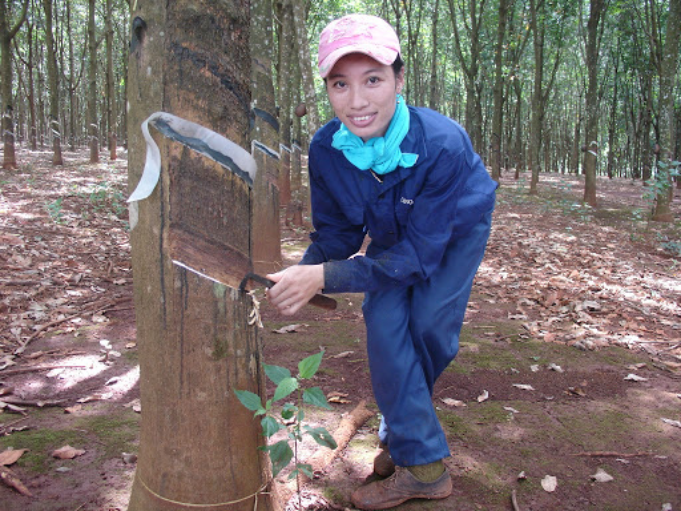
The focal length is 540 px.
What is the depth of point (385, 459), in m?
2.227
